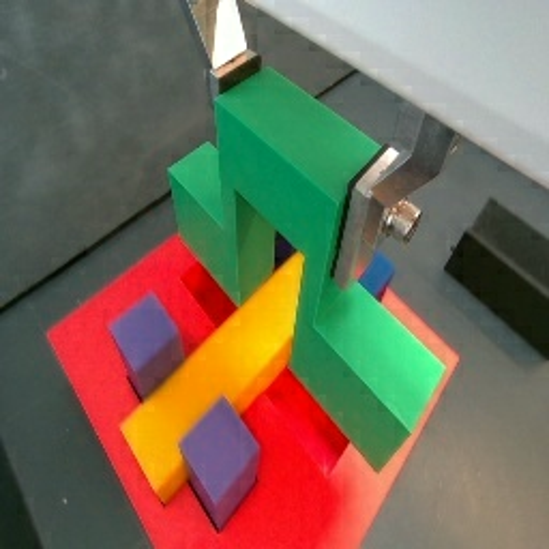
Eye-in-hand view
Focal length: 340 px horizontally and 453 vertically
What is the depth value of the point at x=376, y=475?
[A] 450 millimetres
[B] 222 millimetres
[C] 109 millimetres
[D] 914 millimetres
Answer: B
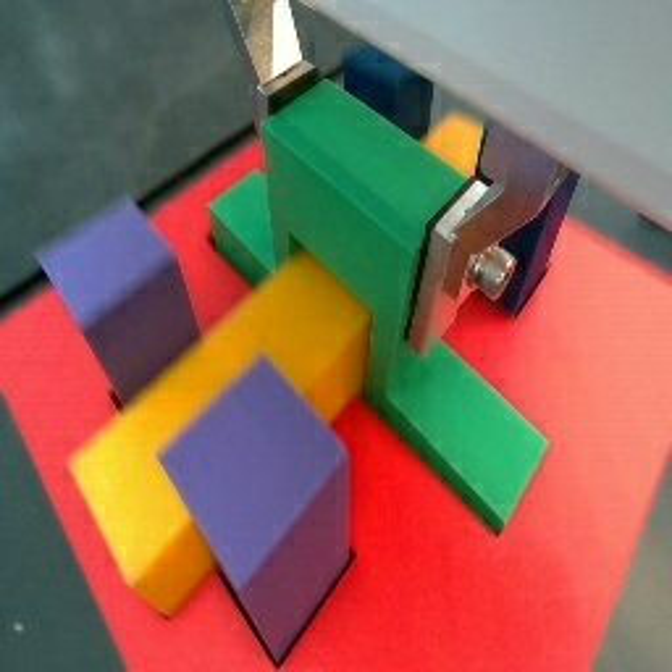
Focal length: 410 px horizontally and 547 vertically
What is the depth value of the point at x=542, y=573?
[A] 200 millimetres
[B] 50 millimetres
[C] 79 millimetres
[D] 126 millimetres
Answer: D
